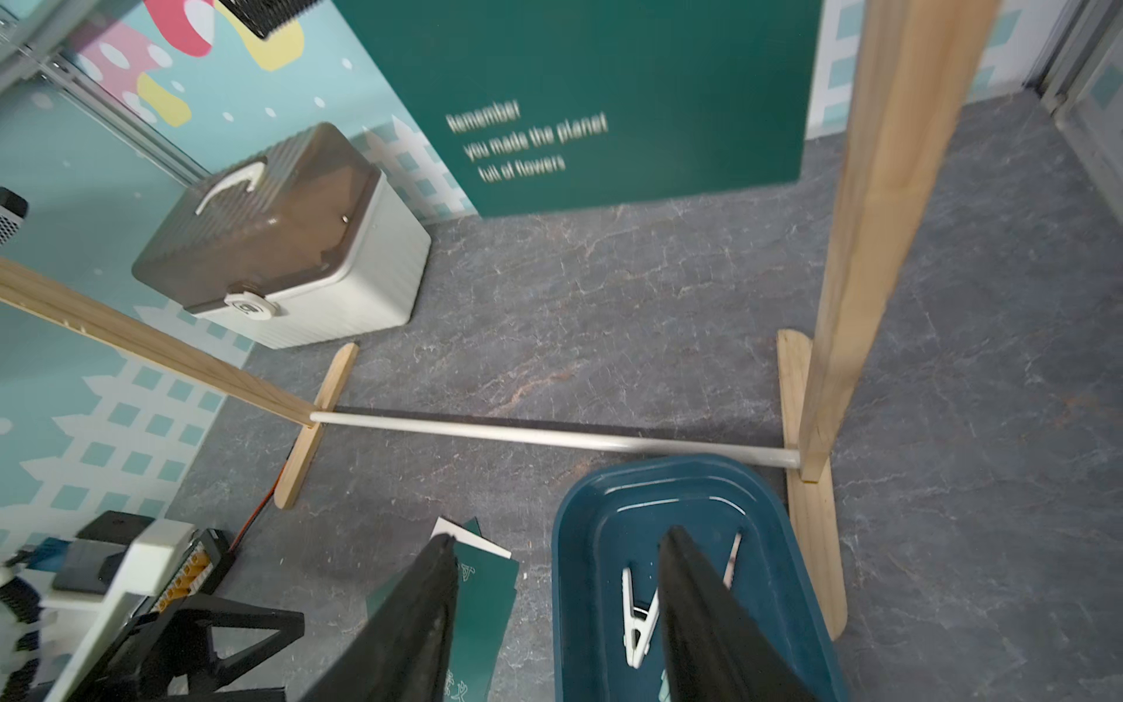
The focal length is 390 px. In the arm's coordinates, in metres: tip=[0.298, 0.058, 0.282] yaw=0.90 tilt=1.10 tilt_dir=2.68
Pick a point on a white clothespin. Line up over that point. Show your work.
White clothespin: pixel (641, 620)
Going straight down, the gripper lands at: (690, 611)
Error right in the image: about -0.036 m
Error up in the image: about -0.006 m
Image right, in the arm's axes = (cos(yaw), sin(yaw)) = (cos(0.90), sin(0.90)) = (0.622, 0.783)
Image up, in the arm's axes = (-sin(yaw), cos(yaw)) = (-0.783, 0.622)
Move = error right * image right + error up * image up = -0.036 * (0.622, 0.783) + (-0.006) * (-0.783, 0.622) = (-0.018, -0.032) m
New position = tip + move = (0.298, 0.058) + (-0.018, -0.032) = (0.280, 0.026) m
Distance to move = sqrt((-0.018)^2 + (-0.032)^2) = 0.037 m
Lined up before moving (within 0.02 m)? 0.037 >= 0.02, so no
